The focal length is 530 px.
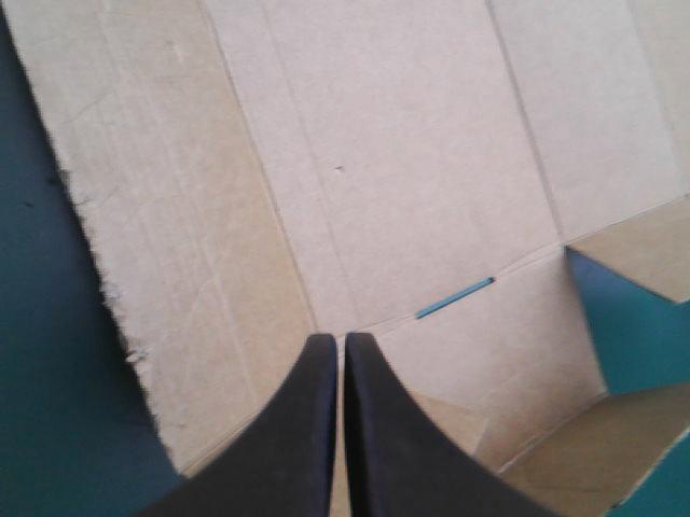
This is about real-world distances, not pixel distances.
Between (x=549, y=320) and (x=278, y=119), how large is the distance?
21.1 centimetres

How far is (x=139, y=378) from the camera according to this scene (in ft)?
0.776

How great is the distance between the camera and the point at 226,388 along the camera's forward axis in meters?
0.251

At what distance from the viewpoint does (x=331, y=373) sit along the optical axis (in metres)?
0.097

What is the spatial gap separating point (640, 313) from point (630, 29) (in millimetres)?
208

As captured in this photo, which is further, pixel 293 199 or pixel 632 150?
pixel 632 150

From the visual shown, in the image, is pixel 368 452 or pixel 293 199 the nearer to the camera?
pixel 368 452

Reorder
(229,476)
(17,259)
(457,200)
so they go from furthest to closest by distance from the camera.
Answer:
1. (457,200)
2. (17,259)
3. (229,476)

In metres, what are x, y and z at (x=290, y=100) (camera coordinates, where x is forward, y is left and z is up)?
(0.282, 0.026, 0.069)

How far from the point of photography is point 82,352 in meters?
0.231

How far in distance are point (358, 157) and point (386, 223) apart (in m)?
0.040

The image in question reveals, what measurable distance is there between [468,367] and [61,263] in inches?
8.70

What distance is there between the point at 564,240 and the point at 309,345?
289 mm

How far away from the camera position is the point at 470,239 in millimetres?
321

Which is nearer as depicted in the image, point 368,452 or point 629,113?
point 368,452

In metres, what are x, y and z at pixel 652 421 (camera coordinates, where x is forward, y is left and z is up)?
(0.292, -0.169, -0.103)

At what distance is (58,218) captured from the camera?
23.2 cm

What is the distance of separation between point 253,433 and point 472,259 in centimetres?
26.0

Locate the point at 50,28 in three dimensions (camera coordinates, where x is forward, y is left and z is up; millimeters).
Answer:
(239, 129, 90)

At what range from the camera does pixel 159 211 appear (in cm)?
24.9

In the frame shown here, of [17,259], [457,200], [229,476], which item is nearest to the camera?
[229,476]

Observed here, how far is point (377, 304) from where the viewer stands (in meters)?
0.292

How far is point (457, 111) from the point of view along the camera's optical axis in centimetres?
32.5
